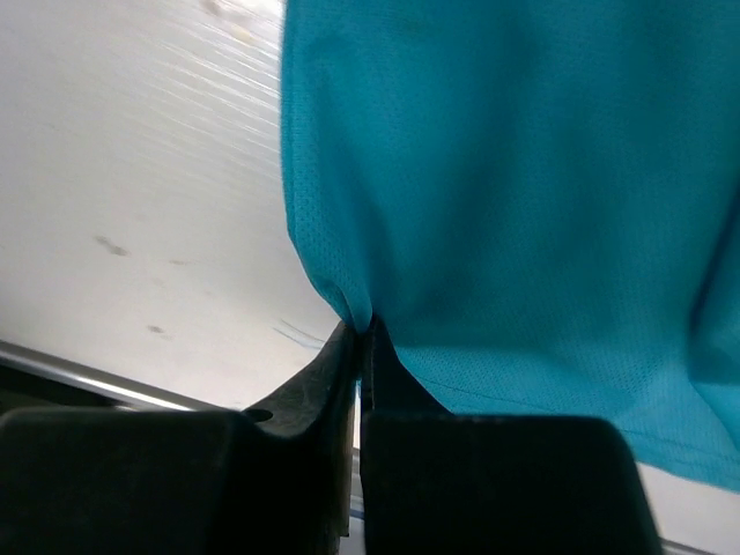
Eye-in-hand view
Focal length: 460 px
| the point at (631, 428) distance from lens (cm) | 16.2 |
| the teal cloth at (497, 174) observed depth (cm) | 10.9 |
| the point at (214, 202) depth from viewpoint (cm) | 12.1 |
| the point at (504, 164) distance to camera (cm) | 10.7 |
